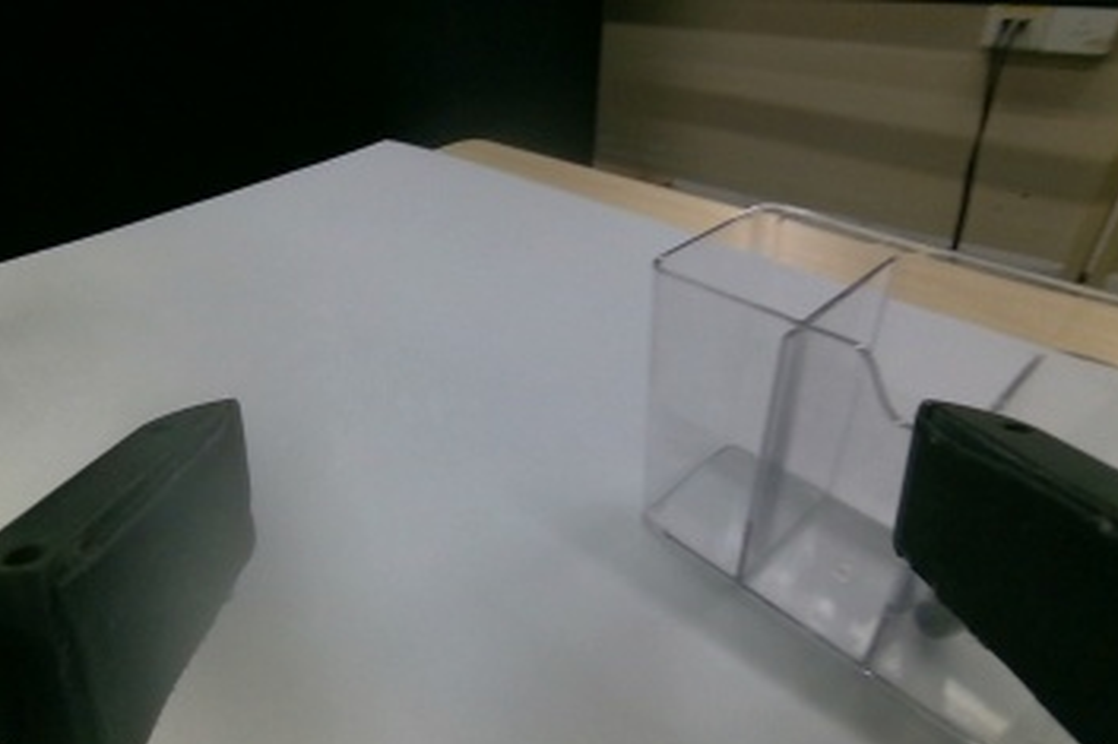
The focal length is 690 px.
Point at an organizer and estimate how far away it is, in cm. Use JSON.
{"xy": [809, 340], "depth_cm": 16.0}
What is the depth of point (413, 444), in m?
0.287
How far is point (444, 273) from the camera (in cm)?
41.2
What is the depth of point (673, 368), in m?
0.198
